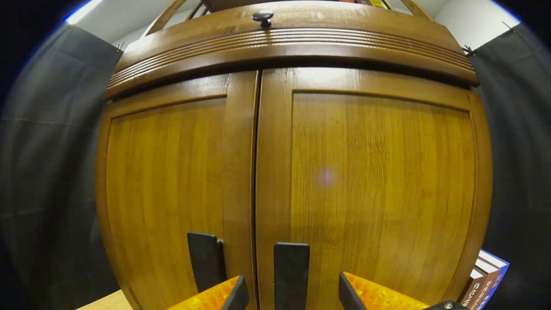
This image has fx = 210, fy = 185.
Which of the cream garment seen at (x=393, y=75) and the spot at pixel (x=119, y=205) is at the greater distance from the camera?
Not in frame.
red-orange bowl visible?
Nope.
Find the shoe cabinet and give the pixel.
(x=296, y=171)
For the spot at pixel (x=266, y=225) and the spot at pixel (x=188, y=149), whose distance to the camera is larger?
The spot at pixel (x=188, y=149).
